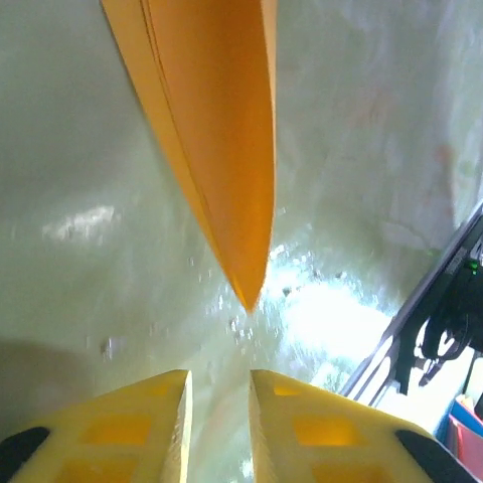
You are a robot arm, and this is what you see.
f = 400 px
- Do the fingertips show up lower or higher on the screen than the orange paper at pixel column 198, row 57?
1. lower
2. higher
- 1. lower
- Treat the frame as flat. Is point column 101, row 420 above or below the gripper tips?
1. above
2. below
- 2. below
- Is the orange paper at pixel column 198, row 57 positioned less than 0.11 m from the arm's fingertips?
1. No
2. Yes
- 2. Yes
